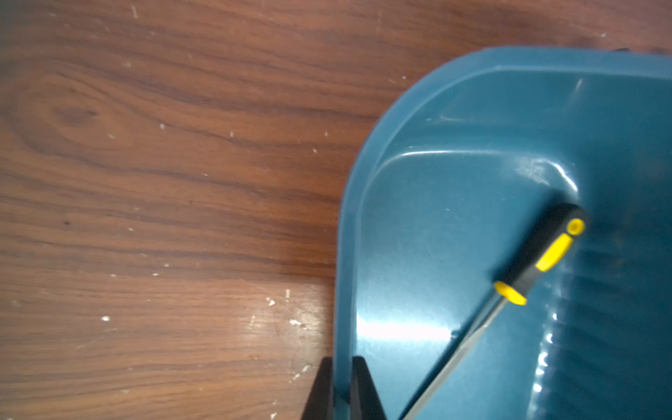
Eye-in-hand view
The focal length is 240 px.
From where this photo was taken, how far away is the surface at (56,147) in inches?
The depth is 4.4 in.
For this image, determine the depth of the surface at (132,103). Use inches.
4.5 in, roughly.
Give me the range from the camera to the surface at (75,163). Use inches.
I'd estimate 4.5 in.
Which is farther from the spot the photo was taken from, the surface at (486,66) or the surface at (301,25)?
The surface at (301,25) is further away.
